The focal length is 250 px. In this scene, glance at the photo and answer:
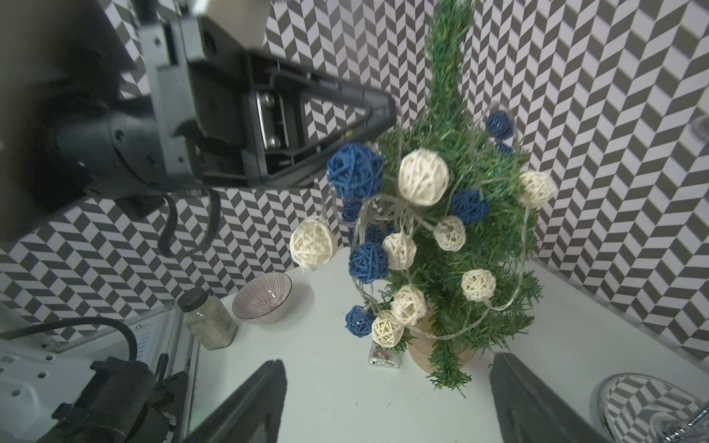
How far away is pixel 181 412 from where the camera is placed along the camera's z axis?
1.280 feet

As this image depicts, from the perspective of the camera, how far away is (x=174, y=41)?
0.377ft

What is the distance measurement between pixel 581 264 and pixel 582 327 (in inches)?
4.92

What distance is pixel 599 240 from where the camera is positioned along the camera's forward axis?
447mm

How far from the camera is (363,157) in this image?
12.8 centimetres

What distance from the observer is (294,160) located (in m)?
0.147

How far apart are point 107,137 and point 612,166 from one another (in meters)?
0.611

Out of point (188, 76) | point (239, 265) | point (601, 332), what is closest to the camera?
point (188, 76)

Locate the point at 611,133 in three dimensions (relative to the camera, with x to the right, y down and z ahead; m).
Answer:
(0.396, -0.133, 0.386)

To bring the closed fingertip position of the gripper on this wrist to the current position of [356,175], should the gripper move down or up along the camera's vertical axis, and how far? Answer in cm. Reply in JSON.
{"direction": "up", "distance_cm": 7.4}

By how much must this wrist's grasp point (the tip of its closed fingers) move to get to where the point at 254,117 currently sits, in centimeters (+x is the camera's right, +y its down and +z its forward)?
(-5.9, -10.7, 4.6)

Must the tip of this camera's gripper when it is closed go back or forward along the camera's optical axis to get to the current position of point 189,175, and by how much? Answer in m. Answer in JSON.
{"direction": "forward", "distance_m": 0.030}

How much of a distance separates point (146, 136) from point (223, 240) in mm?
489

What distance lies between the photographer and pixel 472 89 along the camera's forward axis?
590 mm

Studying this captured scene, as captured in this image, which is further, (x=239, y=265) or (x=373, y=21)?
(x=239, y=265)

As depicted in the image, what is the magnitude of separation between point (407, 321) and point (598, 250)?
470 millimetres

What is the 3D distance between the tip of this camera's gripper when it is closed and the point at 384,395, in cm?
34.6

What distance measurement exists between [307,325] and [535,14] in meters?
0.669

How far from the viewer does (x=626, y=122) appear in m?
0.367

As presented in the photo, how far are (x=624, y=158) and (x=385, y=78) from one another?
462mm

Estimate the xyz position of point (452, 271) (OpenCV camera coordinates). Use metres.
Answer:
(0.097, 0.045, 0.254)

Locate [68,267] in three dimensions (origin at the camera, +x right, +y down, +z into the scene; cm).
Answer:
(-56.3, 7.7, 48.2)

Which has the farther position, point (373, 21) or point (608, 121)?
point (373, 21)

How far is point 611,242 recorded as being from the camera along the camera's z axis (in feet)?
1.416

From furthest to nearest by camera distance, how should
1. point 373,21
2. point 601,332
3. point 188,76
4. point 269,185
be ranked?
point 373,21 > point 601,332 > point 269,185 > point 188,76

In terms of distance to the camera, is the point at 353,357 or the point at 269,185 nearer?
the point at 269,185

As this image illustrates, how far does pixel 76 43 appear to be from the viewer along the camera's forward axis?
13.8cm
